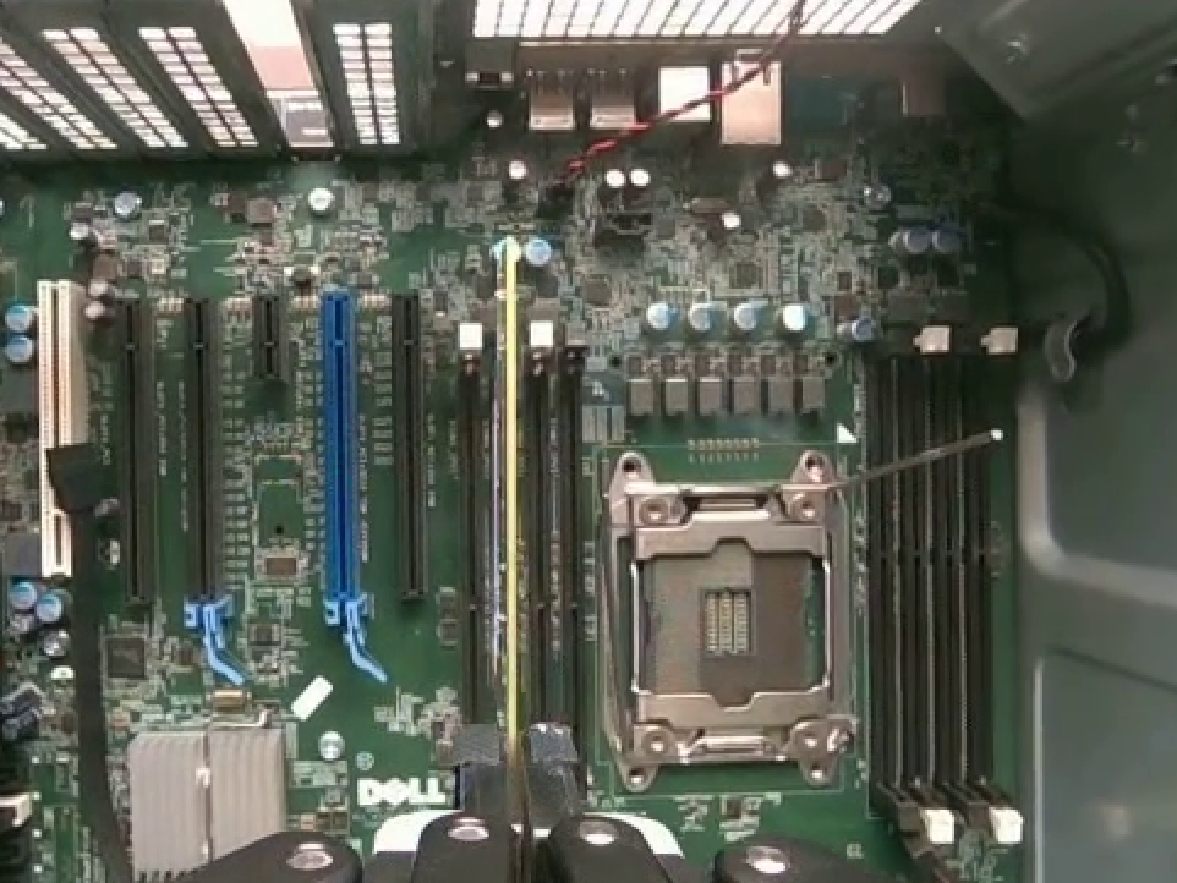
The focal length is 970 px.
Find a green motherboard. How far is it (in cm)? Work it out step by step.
Location: (720, 306)
Edge pixels: (6, 555), (1011, 484)
Apparent size = √((1011 - 6)² + (555 - 484)²) = 1008 px
True size ≈ 31.1 cm
Depth = focal length × true size / apparent size = 970 × 31.1 / 1008 = 29.9 cm
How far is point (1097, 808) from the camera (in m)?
0.268
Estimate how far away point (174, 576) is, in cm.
29.3
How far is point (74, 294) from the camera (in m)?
0.283
